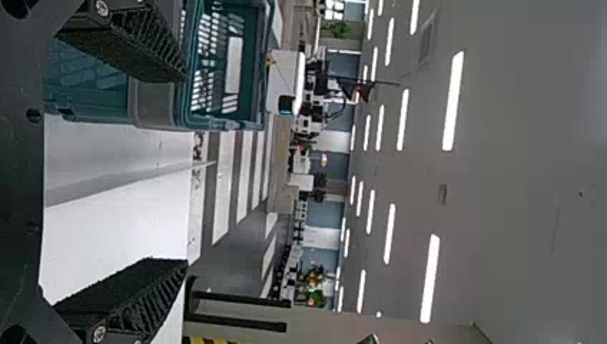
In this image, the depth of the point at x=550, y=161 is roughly 89 in.
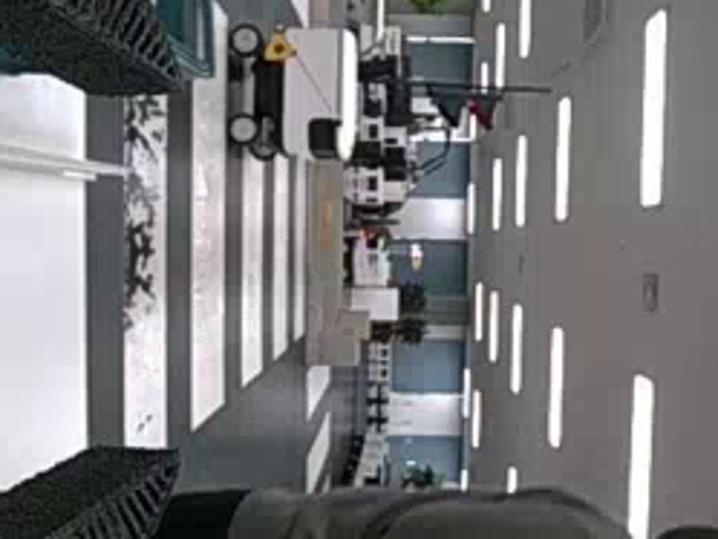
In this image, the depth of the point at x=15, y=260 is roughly 21 in.
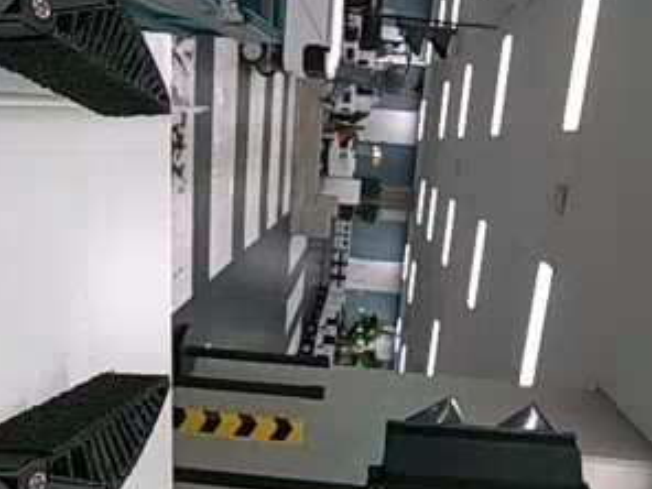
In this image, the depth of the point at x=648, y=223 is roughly 107 in.
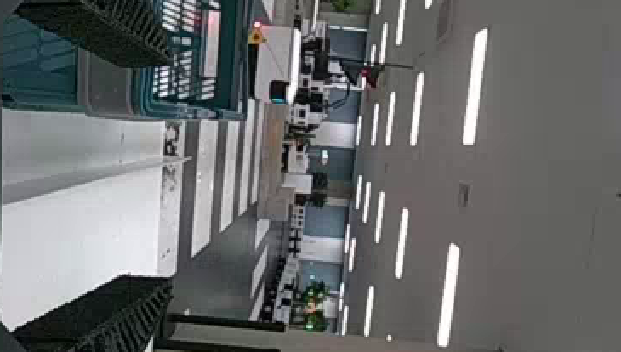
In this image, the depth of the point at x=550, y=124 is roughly 106 in.
